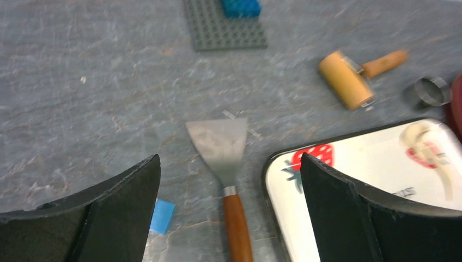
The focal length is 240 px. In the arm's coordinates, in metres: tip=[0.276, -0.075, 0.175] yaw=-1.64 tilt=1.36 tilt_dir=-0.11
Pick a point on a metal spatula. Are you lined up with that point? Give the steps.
Metal spatula: at (218, 136)
Where the gripper would land if it went straight down: (208, 206)
Gap right in the picture ≈ 0.009 m
Gap up in the picture ≈ 0.095 m
Picture right, in the arm's axes = (cos(yaw), sin(yaw)) = (cos(-1.64), sin(-1.64)) = (-0.069, -0.998)
Picture up, in the arm's axes = (-sin(yaw), cos(yaw)) = (0.998, -0.069)
Move = gap right × picture right + gap up × picture up = 0.009 × (-0.069, -0.998) + 0.095 × (0.998, -0.069) = (0.094, -0.016) m
Target = tip + move = (0.276, -0.075) + (0.094, -0.016) = (0.370, -0.091) m
Length of the move = √(0.094² + (-0.016)²) = 0.095 m
Lined up (within 0.02 m)? 0.095 ≥ 0.02, so no
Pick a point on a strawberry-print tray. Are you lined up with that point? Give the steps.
Strawberry-print tray: at (369, 155)
Where the gripper would land if it went straight down: (208, 206)
Gap right in the picture ≈ 0.243 m
Gap up in the picture ≈ 0.082 m
Picture right, in the arm's axes = (cos(yaw), sin(yaw)) = (cos(-1.64), sin(-1.64)) = (-0.069, -0.998)
Picture up, in the arm's axes = (-sin(yaw), cos(yaw)) = (0.998, -0.069)
Move = gap right × picture right + gap up × picture up = 0.243 × (-0.069, -0.998) + 0.082 × (0.998, -0.069) = (0.065, -0.248) m
Target = tip + move = (0.276, -0.075) + (0.065, -0.248) = (0.341, -0.323) m
Length of the move = √(0.065² + (-0.248)²) = 0.256 m
Lined up (within 0.02 m)? 0.256 ≥ 0.02, so no
